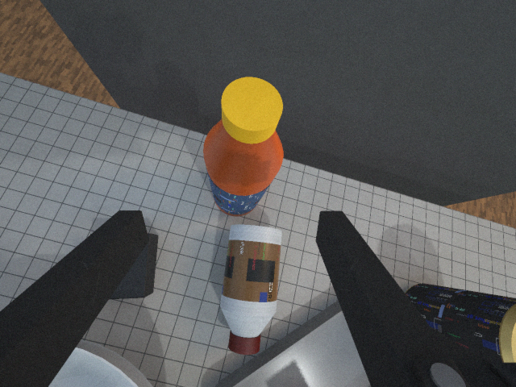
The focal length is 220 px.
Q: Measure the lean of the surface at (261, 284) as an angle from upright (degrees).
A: ~75°.
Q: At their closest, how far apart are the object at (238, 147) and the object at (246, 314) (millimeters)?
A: ~15 mm.
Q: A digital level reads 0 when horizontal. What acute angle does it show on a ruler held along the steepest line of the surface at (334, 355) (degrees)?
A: ~0°.
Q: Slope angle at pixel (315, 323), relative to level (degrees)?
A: ~89°.
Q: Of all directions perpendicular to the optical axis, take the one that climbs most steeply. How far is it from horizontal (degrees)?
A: ~16°.
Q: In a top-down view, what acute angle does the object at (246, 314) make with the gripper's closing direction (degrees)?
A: ~84°.
